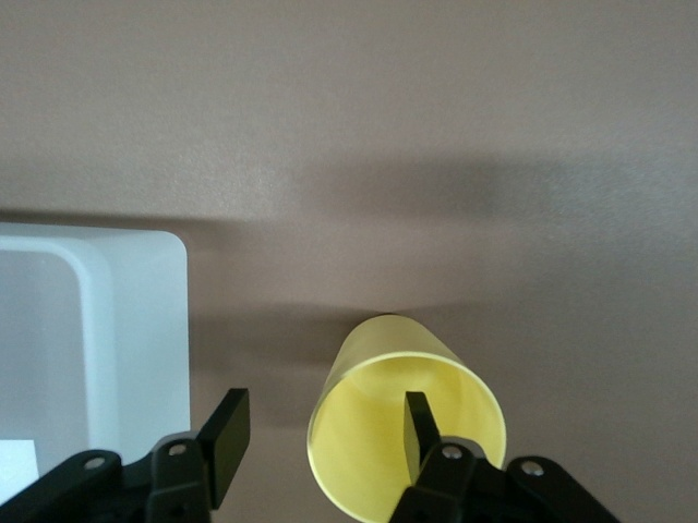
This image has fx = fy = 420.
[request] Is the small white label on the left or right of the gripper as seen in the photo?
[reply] left
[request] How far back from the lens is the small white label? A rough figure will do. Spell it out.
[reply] ten inches
